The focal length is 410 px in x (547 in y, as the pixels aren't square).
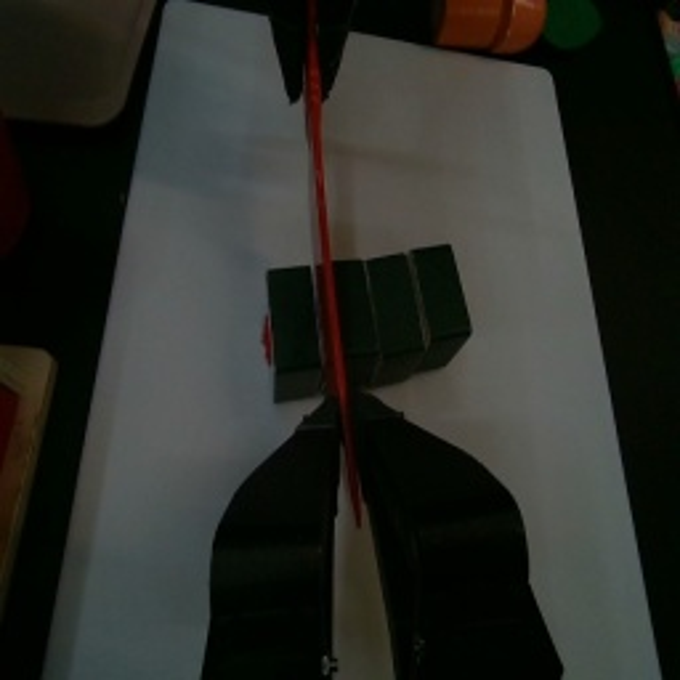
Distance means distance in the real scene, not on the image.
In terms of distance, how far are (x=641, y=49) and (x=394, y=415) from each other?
30.2 centimetres

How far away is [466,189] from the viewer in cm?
22.1

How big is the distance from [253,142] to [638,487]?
22.2 cm

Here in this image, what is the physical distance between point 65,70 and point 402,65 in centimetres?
18.4

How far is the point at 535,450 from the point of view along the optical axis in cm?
18.1

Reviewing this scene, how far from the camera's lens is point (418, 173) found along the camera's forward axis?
8.69 inches

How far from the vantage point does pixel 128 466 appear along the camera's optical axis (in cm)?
15.9

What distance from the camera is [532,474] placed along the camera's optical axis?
177 mm

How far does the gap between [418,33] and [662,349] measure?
0.634ft

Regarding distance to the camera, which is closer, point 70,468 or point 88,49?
point 70,468

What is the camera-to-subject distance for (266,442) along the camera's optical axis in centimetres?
16.8

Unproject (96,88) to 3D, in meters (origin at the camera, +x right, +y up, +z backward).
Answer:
(-0.126, 0.097, -0.208)

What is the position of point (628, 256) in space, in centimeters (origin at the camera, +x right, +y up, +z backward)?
(15.7, 3.5, -22.2)

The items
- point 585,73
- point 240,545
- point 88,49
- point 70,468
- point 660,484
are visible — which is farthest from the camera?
point 585,73

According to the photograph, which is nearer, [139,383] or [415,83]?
[139,383]

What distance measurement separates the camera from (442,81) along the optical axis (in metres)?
0.245

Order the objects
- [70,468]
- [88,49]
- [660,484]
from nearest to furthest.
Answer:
[70,468] < [660,484] < [88,49]

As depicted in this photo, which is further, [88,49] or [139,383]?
[88,49]

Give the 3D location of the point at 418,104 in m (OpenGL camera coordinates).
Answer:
(0.044, 0.103, -0.236)

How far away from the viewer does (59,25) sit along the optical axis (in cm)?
21.9

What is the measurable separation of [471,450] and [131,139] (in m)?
0.200

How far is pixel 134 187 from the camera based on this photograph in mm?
197

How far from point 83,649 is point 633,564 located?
0.214 metres
